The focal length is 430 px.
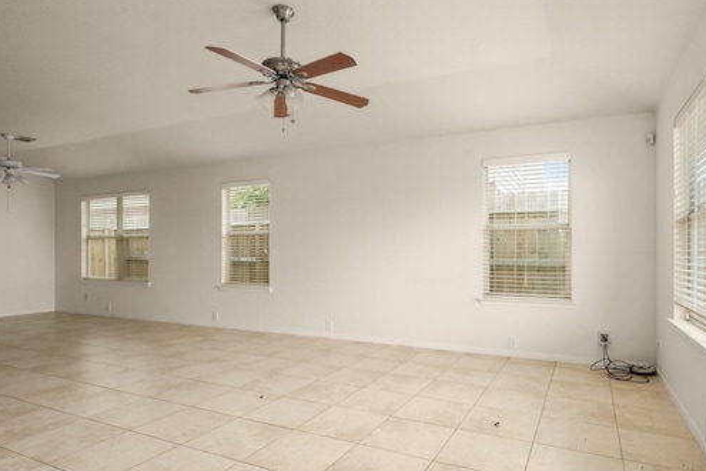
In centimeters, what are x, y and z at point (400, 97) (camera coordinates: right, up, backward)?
(47, 132, -423)

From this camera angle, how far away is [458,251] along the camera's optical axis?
5.07 metres

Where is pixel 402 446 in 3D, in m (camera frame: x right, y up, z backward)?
(0.31, -1.31, -2.58)

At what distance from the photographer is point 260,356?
5.01m

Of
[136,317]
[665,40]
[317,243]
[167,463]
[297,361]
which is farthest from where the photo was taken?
[136,317]

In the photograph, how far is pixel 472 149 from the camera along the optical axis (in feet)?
16.6

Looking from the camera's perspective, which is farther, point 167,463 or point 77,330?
point 77,330

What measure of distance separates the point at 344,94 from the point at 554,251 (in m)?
3.05

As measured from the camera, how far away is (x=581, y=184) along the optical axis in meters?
4.45

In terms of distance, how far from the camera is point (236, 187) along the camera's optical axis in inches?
275

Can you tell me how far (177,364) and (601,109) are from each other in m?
5.09

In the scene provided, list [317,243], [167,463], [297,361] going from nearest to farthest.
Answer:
[167,463] < [297,361] < [317,243]

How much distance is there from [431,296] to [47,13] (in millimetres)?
4268

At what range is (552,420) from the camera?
9.53 feet

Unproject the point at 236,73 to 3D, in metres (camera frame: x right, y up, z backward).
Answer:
(-0.99, 1.37, -3.87)

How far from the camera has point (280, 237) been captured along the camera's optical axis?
252 inches

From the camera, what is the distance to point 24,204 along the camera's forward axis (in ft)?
27.7

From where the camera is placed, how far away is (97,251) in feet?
28.1

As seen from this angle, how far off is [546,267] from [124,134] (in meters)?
5.53

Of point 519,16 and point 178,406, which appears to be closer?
point 519,16

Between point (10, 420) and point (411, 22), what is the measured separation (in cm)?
393

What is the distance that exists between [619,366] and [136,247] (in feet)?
25.4

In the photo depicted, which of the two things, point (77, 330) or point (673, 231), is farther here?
point (77, 330)
